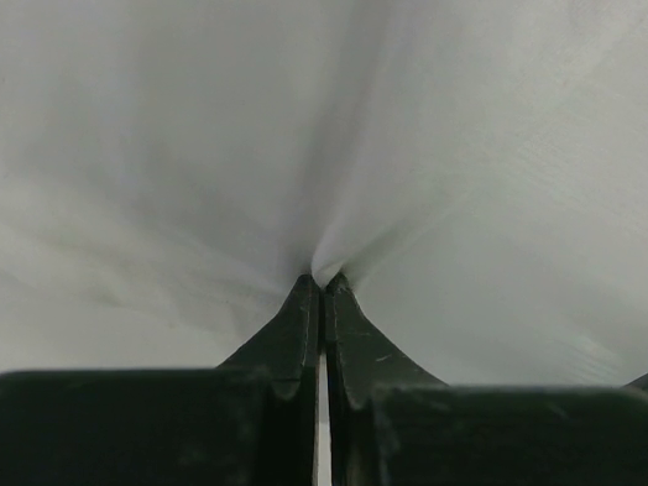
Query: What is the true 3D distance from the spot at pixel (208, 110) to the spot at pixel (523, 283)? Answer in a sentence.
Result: As the crow flies, the spot at pixel (208, 110) to the spot at pixel (523, 283) is 4.0 inches.
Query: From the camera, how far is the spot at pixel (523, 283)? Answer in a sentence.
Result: The camera sees the spot at pixel (523, 283) at a depth of 5.6 inches.
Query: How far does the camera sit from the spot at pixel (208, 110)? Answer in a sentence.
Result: The camera is separated from the spot at pixel (208, 110) by 4.8 inches.
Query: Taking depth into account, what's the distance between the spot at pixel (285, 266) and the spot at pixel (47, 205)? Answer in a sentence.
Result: Measured point to point, the spot at pixel (285, 266) and the spot at pixel (47, 205) are 3.1 inches apart.
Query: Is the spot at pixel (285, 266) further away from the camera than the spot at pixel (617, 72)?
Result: yes
